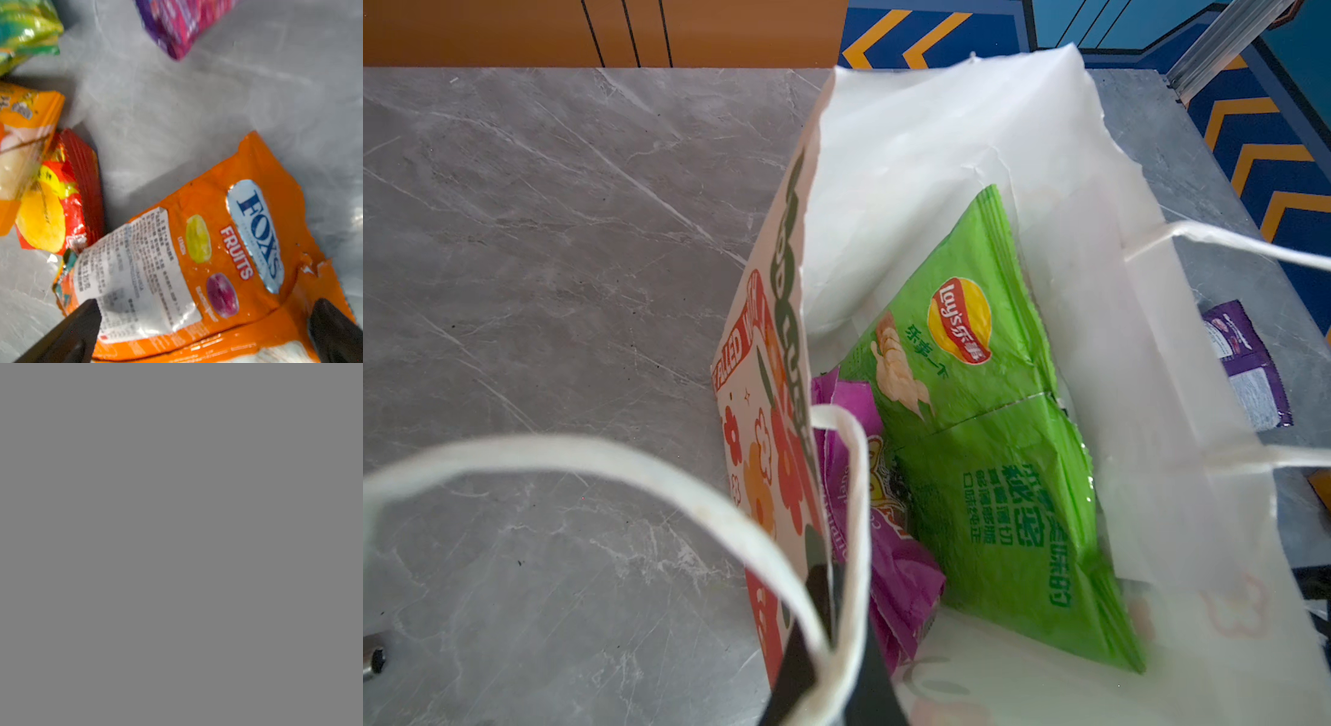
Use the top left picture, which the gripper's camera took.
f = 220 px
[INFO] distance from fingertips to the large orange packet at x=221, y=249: 0.03 metres
